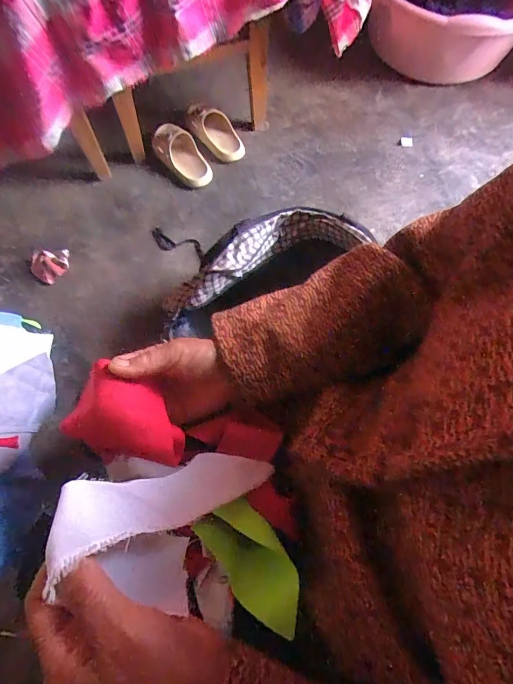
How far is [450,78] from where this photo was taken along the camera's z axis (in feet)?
3.818

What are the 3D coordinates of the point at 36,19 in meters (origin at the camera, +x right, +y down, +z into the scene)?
(-0.354, -0.521, 0.653)

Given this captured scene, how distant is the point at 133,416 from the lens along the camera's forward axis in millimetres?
333

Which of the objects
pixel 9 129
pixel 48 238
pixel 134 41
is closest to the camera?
pixel 134 41

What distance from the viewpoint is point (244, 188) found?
1.046 meters

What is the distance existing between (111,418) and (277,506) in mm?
155

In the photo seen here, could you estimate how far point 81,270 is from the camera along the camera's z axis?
94.3 centimetres

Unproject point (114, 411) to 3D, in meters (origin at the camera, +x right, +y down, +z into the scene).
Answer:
(-0.116, 0.057, 0.326)

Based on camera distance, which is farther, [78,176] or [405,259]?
[78,176]

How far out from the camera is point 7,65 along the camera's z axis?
26.80 inches

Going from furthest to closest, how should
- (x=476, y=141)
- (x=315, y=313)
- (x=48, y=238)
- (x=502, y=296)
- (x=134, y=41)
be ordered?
(x=476, y=141)
(x=48, y=238)
(x=134, y=41)
(x=315, y=313)
(x=502, y=296)

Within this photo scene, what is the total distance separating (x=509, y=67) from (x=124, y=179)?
1175mm

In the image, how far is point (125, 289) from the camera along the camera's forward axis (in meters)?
0.956

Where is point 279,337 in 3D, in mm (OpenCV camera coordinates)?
(20, -3, 344)

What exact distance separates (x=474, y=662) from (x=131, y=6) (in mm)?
910

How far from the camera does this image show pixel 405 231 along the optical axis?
35.4 cm

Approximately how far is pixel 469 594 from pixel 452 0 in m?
1.491

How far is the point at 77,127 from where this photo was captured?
0.894 meters

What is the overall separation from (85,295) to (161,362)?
686 millimetres

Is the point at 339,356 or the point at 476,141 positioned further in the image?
the point at 476,141

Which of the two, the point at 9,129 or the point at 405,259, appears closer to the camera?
the point at 405,259

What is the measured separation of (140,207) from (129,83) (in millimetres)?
286

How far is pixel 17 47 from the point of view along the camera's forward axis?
0.662 meters
